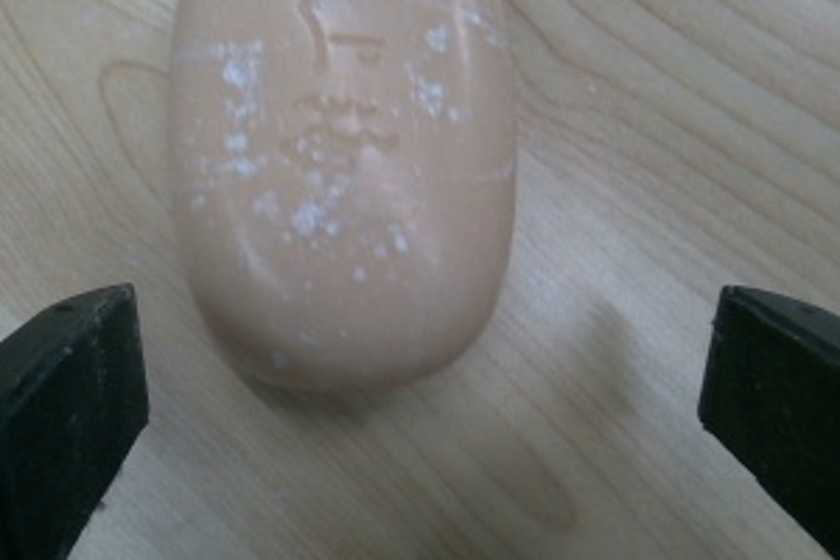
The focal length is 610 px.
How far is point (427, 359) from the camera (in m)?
0.095
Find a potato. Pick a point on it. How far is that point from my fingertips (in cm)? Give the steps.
Where the fingertips would meet: at (422, 312), depth ≈ 11.2 cm
Potato: at (343, 152), depth ≈ 9.0 cm
Ahead = object depth - fingertip depth = 9.0 - 11.2 = -2.2 cm
Right of the fingertips ≈ -1.3 cm
Down from the fingertips ≈ -2.5 cm
Total distance = √(ahead² + right² + down²) = √((-2.2)² + (-1.3)² + (-2.5)²) = 3.6 cm
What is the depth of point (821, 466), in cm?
7.1
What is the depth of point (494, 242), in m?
0.095
